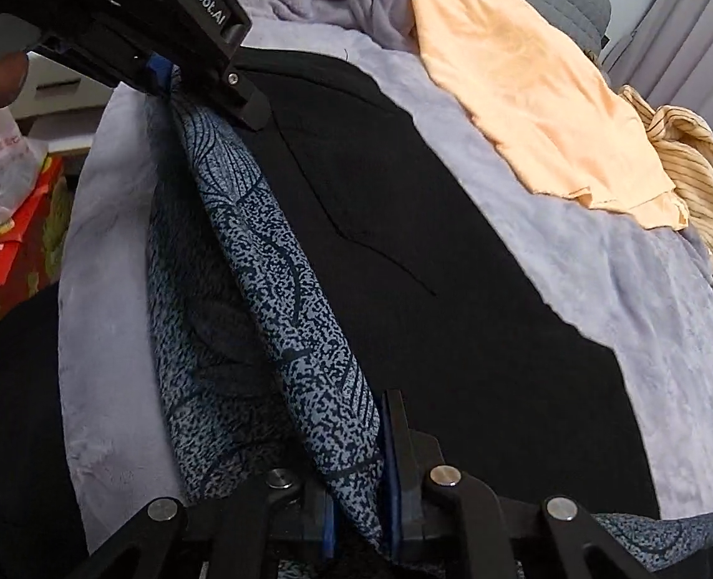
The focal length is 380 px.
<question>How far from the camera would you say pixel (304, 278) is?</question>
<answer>I'd say 10.7 centimetres.</answer>
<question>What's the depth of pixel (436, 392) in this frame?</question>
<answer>13.0 centimetres or so.</answer>
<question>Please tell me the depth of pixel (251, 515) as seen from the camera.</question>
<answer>About 6.0 centimetres.</answer>
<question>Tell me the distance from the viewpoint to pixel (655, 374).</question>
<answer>Approximately 21.7 centimetres.</answer>
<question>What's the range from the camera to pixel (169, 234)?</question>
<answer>Depth: 15.2 centimetres.</answer>
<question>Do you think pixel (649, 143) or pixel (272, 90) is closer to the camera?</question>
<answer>Pixel (272, 90) is nearer the lens.</answer>
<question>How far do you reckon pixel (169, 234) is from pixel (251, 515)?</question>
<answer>About 12.9 centimetres.</answer>
